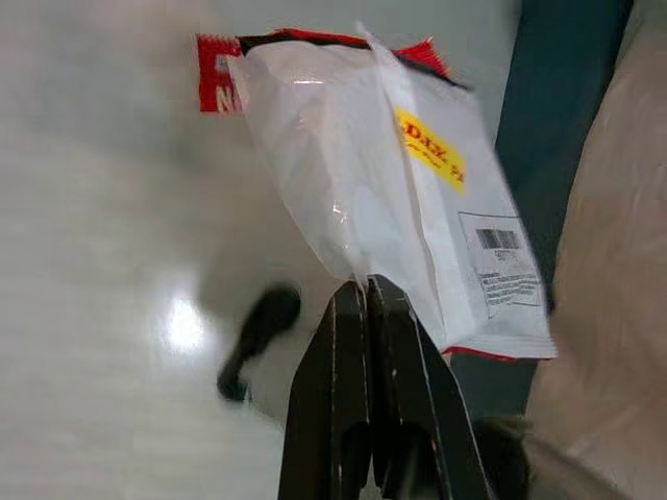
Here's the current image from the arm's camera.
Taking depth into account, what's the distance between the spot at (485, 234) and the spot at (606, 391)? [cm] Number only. 45.9
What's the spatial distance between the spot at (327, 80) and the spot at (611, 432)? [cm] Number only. 53.0
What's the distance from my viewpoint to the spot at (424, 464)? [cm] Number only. 6.3
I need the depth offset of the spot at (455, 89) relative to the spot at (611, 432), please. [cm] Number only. -28.3
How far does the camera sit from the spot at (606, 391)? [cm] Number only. 49.8
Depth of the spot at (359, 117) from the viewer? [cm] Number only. 13.8
